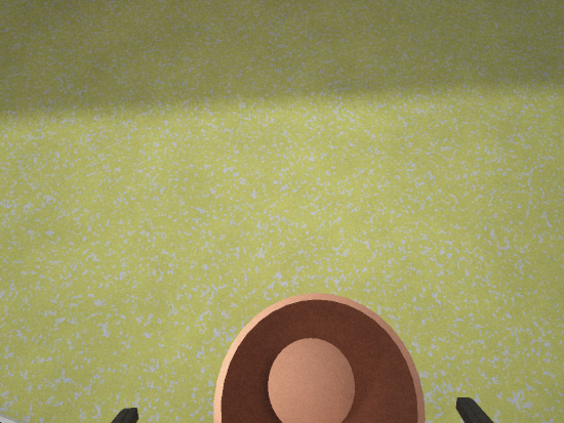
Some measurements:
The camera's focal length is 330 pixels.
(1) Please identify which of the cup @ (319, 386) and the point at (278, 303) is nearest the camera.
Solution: point at (278, 303)
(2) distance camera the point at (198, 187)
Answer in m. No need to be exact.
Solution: 0.28
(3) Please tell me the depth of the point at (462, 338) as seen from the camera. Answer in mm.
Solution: 220
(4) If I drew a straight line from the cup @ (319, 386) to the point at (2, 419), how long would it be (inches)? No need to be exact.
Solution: 8
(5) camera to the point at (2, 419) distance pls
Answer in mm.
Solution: 208
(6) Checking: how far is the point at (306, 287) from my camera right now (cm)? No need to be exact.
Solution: 24
